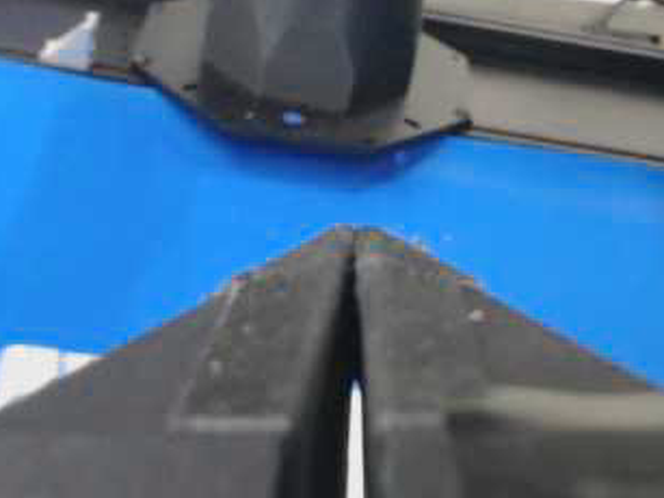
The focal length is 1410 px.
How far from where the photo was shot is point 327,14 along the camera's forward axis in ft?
2.404

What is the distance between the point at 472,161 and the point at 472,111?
0.068 m

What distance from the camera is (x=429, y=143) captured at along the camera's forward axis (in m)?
0.790

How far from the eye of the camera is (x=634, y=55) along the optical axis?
915 mm

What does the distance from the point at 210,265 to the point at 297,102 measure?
140 millimetres

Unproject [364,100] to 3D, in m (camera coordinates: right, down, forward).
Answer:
(0.018, -0.081, 0.769)

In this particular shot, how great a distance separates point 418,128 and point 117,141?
0.163 metres

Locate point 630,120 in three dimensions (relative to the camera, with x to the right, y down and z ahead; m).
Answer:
(0.185, -0.080, 0.867)

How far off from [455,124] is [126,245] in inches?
8.63

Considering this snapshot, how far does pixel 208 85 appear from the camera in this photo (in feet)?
2.544

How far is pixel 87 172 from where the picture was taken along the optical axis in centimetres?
71.1

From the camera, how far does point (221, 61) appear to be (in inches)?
30.69

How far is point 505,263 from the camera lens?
699 mm

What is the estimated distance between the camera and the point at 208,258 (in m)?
0.664

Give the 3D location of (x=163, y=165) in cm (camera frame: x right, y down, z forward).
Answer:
(-8.7, -4.3, 72.8)

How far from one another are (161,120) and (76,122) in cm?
4.6

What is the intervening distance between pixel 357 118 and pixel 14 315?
24.2 centimetres

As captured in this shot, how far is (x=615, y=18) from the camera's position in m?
1.100
